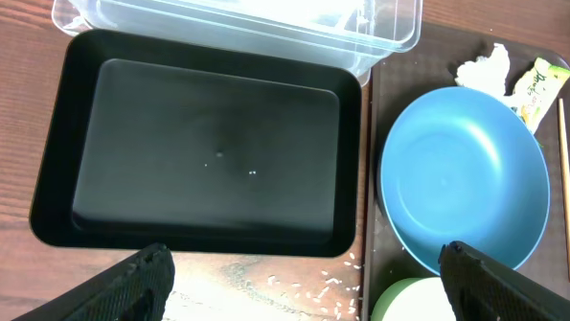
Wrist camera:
With the gripper as reference, the black tray near (x=208, y=149) sits to the left.
The black tray near (x=208, y=149) lies ahead of the gripper tips, along the gripper axis, by 8.2 inches.
